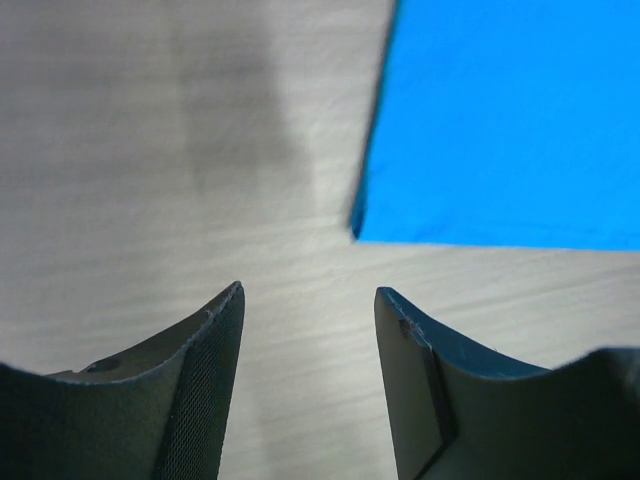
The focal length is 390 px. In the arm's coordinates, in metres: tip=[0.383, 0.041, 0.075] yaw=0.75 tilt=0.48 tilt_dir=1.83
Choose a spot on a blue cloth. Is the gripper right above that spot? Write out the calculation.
Blue cloth: pixel (505, 142)
Where the gripper would land: (284, 227)
Offset right in the image: about 0.122 m
Offset up in the image: about 0.038 m
Image right, in the arm's axes = (cos(yaw), sin(yaw)) = (cos(0.75), sin(0.75)) = (0.732, 0.682)
Image up, in the arm's axes = (-sin(yaw), cos(yaw)) = (-0.682, 0.732)
Move = offset right * image right + offset up * image up = 0.122 * (0.732, 0.682) + 0.038 * (-0.682, 0.732) = (0.063, 0.111) m
Target = tip + move = (0.383, 0.041) + (0.063, 0.111) = (0.446, 0.152) m
Length of the move = sqrt(0.063^2 + 0.111^2) = 0.128 m
Lined up (within 0.02 m)? 0.128 >= 0.02, so no
